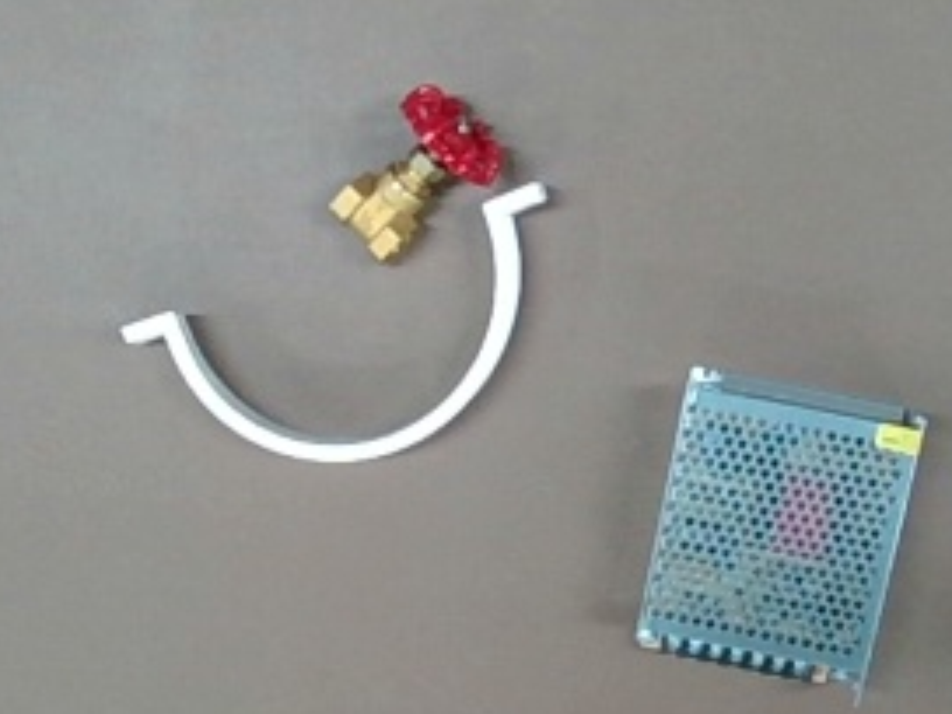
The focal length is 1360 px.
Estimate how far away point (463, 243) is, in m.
0.61
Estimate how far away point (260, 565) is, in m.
0.64
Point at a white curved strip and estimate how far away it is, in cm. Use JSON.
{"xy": [502, 211], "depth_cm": 58.3}
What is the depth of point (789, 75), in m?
0.59
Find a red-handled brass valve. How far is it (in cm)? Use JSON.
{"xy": [386, 204], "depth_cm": 58.7}
